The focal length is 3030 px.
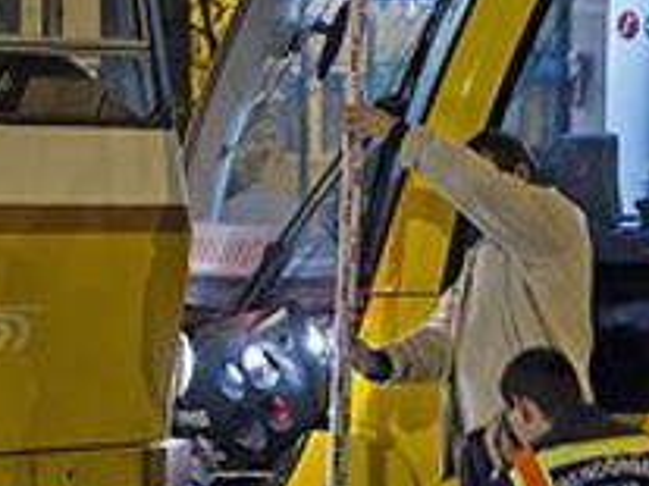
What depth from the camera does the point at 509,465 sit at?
732cm

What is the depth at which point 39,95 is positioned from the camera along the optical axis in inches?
309

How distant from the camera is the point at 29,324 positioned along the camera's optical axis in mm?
7761

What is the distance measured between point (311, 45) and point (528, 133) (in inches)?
46.0

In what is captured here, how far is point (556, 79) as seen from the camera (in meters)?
8.71

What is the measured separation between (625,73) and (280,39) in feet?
4.88

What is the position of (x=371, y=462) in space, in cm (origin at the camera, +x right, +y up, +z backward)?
(13, -62, -862)

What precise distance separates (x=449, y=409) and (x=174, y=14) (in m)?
9.48

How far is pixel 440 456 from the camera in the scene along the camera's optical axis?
28.1ft

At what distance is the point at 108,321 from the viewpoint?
7.92 m

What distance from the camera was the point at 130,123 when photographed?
8.02 meters

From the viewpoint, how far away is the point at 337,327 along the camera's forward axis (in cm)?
830

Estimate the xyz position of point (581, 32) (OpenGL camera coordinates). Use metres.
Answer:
(0.74, 0.61, -8.74)

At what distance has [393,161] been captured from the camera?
339 inches

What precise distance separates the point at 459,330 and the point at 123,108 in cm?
113

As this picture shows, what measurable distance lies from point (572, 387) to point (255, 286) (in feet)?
7.29

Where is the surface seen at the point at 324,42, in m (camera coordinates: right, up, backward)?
(0.00, 0.63, -9.59)

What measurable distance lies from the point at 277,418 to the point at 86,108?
1.39 metres
